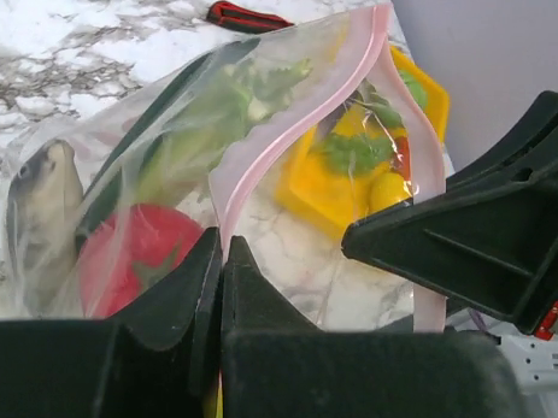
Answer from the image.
the surface at <89, 378> z-depth: 3 cm
sensor-to-surface at <377, 234> distance: 22 cm
the surface at <13, 88>/the surface at <540, 59> farther from lens: The surface at <540, 59>
viewer distance to the surface at <250, 266>: 11 cm
camera range to the surface at <7, 45>: 50 cm
line length the surface at <520, 36> to the surface at <7, 45>: 79 cm
distance camera to the surface at <520, 36>: 82 cm
